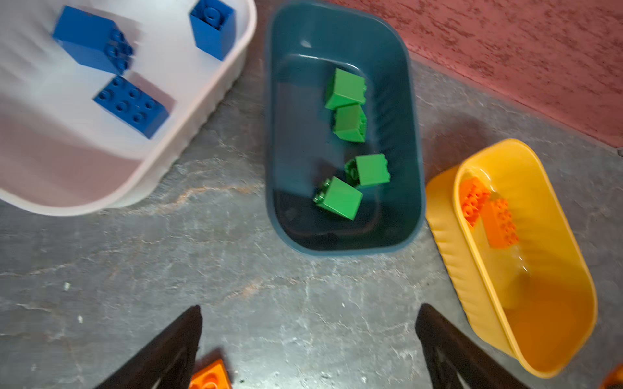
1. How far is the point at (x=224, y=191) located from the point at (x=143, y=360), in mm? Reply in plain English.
Taking depth into account, the point at (x=224, y=191) and the point at (x=143, y=360) are 184 millimetres apart.
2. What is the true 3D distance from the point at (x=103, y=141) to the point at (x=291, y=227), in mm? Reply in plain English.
The vector from the point at (x=103, y=141) to the point at (x=291, y=227) has a length of 200 millimetres.
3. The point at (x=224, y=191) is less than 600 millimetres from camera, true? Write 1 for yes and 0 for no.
1
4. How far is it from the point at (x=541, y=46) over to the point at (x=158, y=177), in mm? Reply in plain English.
The actual distance between the point at (x=541, y=46) and the point at (x=158, y=177) is close to 528 millimetres.
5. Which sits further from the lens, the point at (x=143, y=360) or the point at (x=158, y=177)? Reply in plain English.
For the point at (x=158, y=177) versus the point at (x=143, y=360), the deeper object is the point at (x=158, y=177).
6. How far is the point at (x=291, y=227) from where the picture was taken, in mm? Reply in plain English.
Looking through the camera, the point at (x=291, y=227) is about 247 millimetres away.
